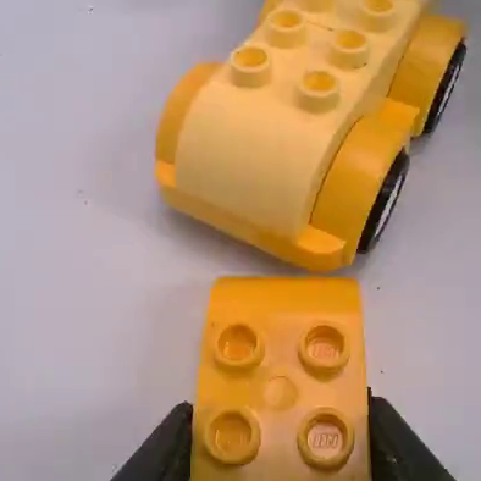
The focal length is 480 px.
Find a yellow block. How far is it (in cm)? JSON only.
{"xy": [281, 420], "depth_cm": 8.4}
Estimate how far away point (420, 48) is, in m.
0.12
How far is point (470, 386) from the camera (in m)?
0.11
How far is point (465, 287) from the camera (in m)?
0.12
